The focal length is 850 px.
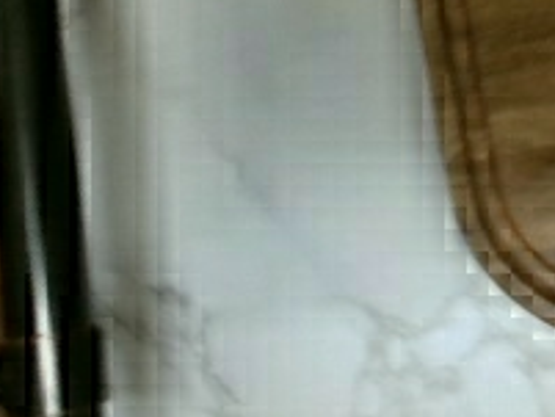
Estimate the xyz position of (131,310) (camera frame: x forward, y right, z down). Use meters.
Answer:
(0.308, -0.051, 0.036)

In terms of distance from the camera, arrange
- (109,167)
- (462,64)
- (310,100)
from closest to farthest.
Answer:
(462,64) → (310,100) → (109,167)

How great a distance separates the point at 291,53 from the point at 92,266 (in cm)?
10.3

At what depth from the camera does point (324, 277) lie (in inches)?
11.26

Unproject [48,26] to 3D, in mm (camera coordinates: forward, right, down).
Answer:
(220, -57, -46)

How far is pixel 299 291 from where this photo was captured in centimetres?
28.9

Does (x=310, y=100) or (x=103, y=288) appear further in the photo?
(x=103, y=288)

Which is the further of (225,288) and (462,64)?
(225,288)

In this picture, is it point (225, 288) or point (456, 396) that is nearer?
point (456, 396)

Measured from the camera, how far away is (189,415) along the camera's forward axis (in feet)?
0.988

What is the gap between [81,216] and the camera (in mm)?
223

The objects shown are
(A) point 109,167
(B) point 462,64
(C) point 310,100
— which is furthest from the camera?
(A) point 109,167

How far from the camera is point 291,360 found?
290 millimetres

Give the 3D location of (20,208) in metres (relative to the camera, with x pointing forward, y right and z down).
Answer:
(0.217, -0.062, 0.000)

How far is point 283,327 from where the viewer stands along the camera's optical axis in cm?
29.1

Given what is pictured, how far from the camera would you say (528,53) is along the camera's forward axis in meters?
0.250

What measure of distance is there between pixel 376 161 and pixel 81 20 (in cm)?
12.0

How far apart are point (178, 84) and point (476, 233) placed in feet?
0.389

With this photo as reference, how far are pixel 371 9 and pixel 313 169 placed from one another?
57mm

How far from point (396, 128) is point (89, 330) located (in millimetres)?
118

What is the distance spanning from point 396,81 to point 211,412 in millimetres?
129

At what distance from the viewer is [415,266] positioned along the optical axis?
0.906ft

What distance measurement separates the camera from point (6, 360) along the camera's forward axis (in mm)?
215
